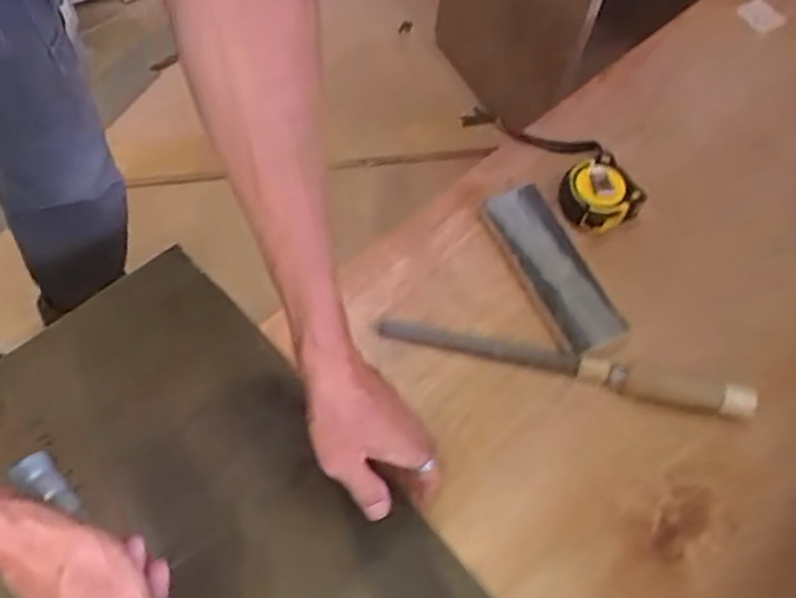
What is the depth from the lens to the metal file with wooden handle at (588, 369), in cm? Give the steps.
Opposite edges: (374, 329), (757, 407)
Actual size across the line of sight ≈ 36.0 cm
Size in pixels = √((757 − 374)² + (407 − 329)²) = 391 px
Focal length ≈ 710 px
Distance from the camera = focal length × actual size ÷ size in pixels = 710 × 36.0 ÷ 391 = 65.4 cm
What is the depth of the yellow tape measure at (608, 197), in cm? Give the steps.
Opposite edges: (571, 167), (622, 223)
Actual size across the line of sight ≈ 7.7 cm
Size in pixels = √((622 − 571)² + (223 − 167)²) = 76 px
Distance from the camera = focal length × actual size ÷ size in pixels = 710 × 7.7 ÷ 76 = 71.9 cm
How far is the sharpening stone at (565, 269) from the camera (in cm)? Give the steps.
Opposite edges: (500, 194), (603, 348)
Actual size across the line of sight ≈ 17.9 cm
Size in pixels = √((603 − 500)² + (348 − 194)²) = 185 px
Distance from the camera = focal length × actual size ÷ size in pixels = 710 × 17.9 ÷ 185 = 68.7 cm
